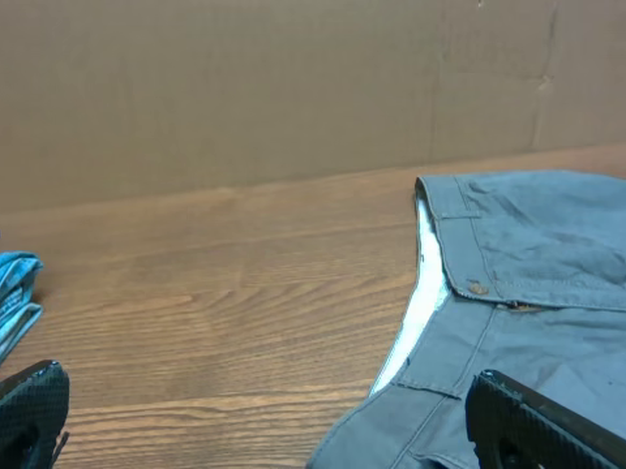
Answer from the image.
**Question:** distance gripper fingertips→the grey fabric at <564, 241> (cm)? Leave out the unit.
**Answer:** 42.3

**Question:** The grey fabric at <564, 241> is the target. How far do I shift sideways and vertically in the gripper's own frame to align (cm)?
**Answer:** right 28.4, down 11.2

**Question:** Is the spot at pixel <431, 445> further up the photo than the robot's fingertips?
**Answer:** no

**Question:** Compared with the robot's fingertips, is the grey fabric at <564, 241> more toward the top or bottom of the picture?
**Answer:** top

